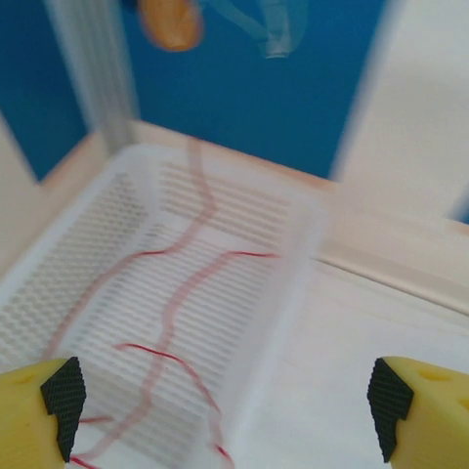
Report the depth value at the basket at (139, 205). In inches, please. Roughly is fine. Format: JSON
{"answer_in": 20}
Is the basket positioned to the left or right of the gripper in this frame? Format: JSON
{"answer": "left"}
